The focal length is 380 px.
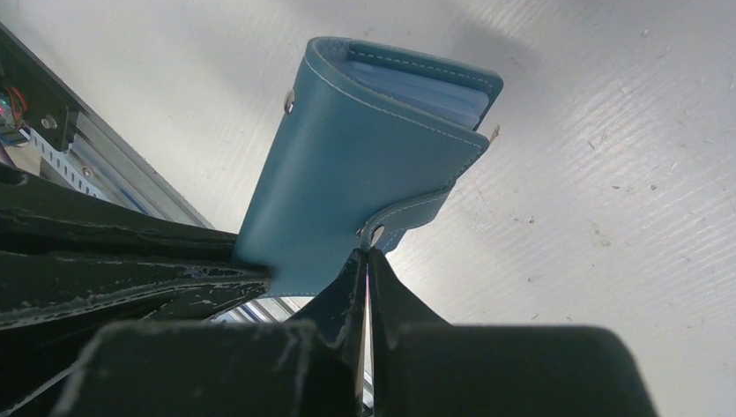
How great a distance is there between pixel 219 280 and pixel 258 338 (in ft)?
0.327

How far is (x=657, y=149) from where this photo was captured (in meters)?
0.187

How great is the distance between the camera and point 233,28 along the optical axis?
0.253 meters

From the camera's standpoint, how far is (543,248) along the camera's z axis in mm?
233

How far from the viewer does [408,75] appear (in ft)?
0.394

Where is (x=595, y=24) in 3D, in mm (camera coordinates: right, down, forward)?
(107, -87, 176)

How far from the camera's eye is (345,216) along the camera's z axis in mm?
132

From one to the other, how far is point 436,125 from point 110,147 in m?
0.365

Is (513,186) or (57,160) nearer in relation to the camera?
(513,186)

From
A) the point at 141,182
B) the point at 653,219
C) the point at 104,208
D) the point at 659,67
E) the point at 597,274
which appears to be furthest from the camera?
the point at 141,182

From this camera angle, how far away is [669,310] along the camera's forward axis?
0.219m

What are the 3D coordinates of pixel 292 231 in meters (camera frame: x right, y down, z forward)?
(-0.027, 0.008, 0.132)

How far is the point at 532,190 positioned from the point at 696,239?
0.085 m

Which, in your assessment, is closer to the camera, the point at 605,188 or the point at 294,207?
the point at 294,207

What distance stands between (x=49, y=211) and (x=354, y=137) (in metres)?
0.080

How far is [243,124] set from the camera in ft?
0.932

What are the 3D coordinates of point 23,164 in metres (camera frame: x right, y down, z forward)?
(-0.409, -0.052, 0.447)

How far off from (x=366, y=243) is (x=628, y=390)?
11.4cm

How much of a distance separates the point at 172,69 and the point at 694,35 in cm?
32.0

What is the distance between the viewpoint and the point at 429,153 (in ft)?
0.403

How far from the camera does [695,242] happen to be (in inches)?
7.80

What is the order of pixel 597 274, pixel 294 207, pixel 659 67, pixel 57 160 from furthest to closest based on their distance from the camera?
pixel 57 160
pixel 597 274
pixel 659 67
pixel 294 207

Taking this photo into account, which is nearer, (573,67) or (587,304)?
(573,67)
